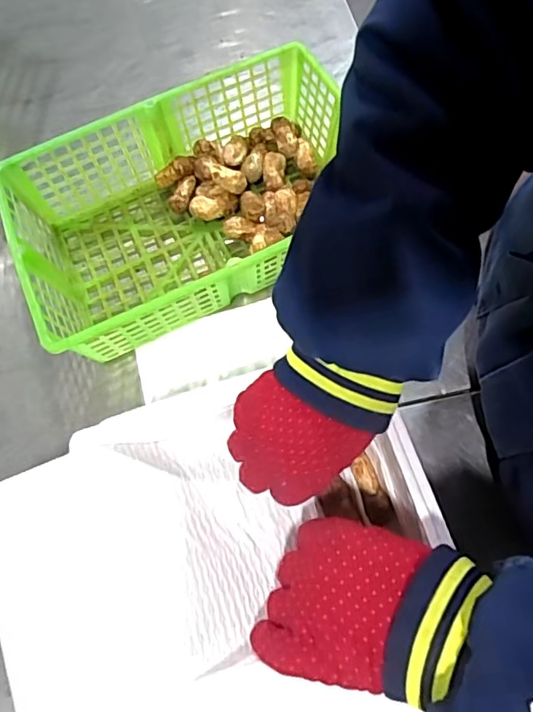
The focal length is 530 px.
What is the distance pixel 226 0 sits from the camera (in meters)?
0.677

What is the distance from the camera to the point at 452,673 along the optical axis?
0.270 m

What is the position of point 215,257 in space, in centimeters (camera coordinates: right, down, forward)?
(-5.5, -10.7, 55.6)

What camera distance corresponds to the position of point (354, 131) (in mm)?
280

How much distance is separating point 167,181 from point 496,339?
0.366 meters

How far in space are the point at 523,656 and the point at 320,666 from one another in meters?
0.108

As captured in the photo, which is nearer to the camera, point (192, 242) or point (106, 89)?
point (192, 242)

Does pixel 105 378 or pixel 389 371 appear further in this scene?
pixel 105 378

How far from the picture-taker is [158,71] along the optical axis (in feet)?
2.117

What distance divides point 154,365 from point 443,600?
1.101ft

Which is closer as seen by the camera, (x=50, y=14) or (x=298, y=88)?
(x=298, y=88)

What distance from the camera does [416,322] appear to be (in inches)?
11.47

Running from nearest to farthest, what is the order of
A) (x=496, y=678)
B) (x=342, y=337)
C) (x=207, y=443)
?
1. (x=496, y=678)
2. (x=342, y=337)
3. (x=207, y=443)

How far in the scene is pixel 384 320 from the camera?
0.286m

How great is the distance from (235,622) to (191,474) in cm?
10.0

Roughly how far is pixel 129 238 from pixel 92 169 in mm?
83

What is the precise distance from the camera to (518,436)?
40.0cm

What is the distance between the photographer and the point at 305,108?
561mm

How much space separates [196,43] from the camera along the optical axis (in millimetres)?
654

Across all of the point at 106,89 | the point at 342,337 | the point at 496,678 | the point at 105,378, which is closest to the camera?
the point at 496,678

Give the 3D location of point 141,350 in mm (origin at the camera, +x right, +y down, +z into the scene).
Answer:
(-125, -8, 533)

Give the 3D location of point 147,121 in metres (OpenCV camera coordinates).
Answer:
(-0.121, -0.238, 0.507)

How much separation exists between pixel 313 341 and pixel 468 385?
0.870 ft
